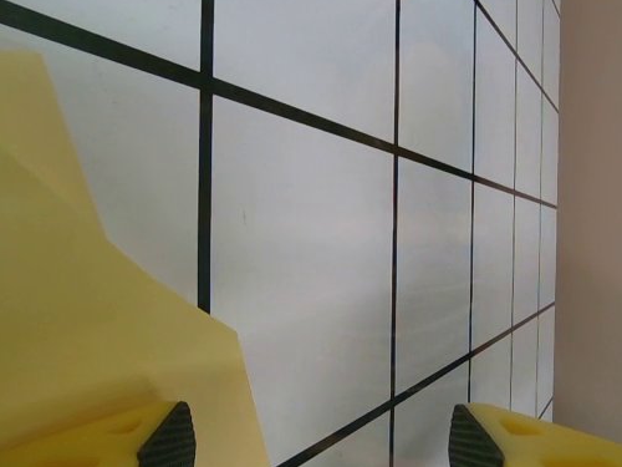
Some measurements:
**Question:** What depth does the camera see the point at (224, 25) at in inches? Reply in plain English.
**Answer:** That's 4.6 inches.

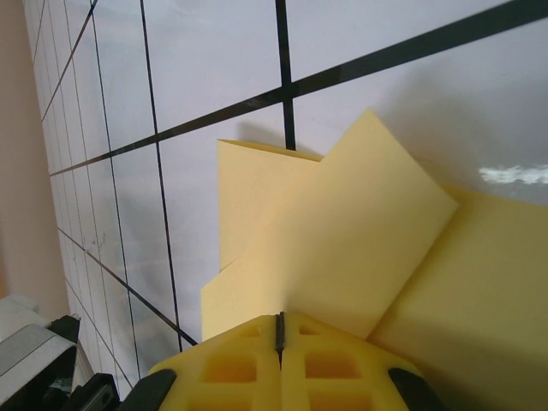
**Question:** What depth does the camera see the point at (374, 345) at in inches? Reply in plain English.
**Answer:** That's 2.9 inches.

